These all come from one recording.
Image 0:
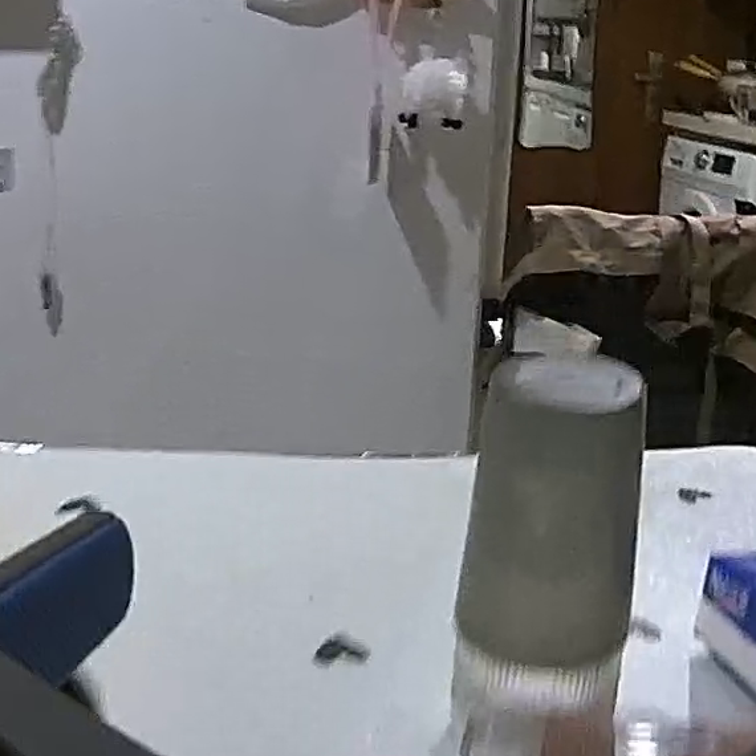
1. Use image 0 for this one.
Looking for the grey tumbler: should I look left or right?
right
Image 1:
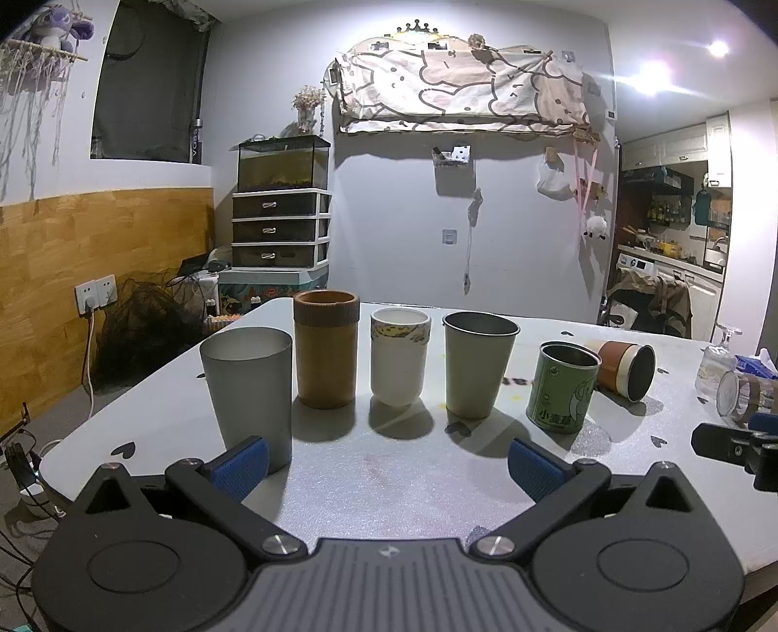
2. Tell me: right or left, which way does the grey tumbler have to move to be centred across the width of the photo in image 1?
right
